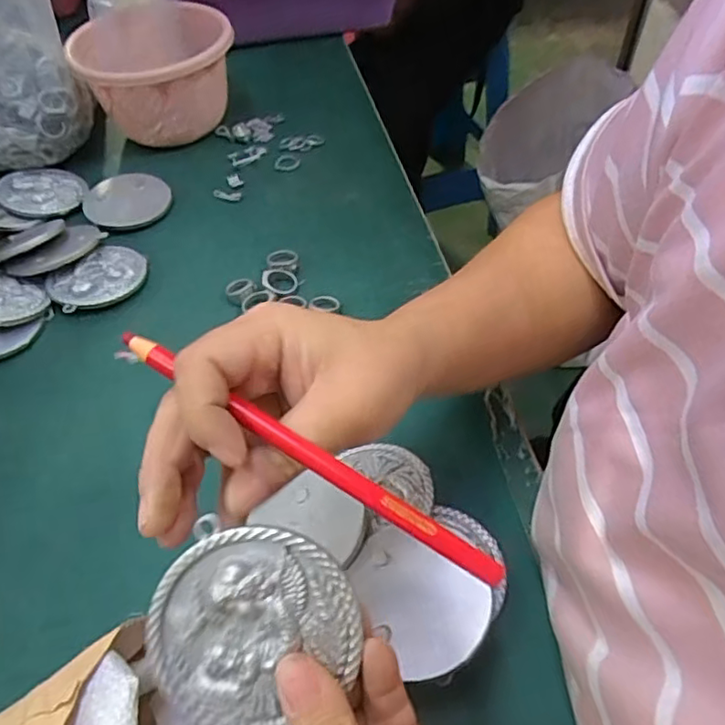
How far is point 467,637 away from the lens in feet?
0.889

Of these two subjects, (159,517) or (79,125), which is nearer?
(159,517)

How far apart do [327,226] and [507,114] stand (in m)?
0.690

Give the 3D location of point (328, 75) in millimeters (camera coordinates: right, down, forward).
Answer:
(-38, -318, 671)

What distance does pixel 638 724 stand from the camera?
0.205m

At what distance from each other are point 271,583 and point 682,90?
0.225 meters

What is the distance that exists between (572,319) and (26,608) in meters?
0.335

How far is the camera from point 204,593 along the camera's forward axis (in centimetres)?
21.6

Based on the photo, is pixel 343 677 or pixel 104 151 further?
pixel 104 151

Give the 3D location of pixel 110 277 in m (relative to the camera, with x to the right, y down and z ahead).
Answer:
(-0.198, -0.067, 0.477)

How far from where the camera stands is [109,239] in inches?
19.69

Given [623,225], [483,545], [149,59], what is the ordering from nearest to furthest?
[623,225] < [483,545] < [149,59]

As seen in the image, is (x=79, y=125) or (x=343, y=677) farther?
(x=79, y=125)

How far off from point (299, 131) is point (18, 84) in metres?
0.250

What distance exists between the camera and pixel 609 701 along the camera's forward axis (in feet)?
0.717

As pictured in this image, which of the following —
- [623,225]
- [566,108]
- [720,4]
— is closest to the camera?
[720,4]

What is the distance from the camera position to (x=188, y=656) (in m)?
0.216

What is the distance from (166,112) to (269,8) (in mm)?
196

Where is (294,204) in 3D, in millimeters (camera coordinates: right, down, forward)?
(-60, -139, 533)

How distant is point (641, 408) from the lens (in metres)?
0.232

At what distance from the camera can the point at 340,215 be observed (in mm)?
525

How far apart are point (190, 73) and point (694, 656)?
1.794ft

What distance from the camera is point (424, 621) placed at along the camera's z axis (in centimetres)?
27.9
